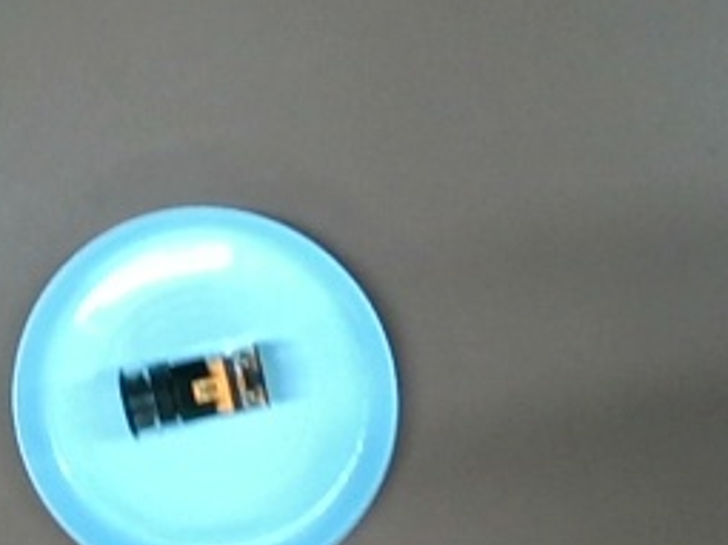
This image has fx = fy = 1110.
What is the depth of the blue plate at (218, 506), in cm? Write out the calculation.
Physical size ≈ 18.3 cm
Opposite edges: (15, 400), (395, 400)
Apparent size = 395 − 15 = 380 px
Depth = focal length × physical size / apparent size = 1110 × 18.3 / 380 = 53.5 cm
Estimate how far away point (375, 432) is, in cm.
52.7
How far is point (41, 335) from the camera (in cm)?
53.4
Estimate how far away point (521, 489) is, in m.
0.538
